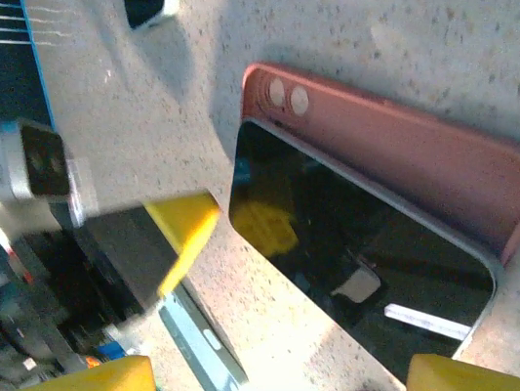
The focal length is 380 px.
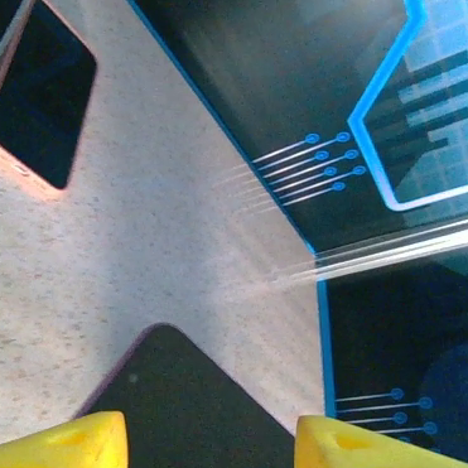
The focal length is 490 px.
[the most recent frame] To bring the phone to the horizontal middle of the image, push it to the right.
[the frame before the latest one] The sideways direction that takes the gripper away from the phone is left.
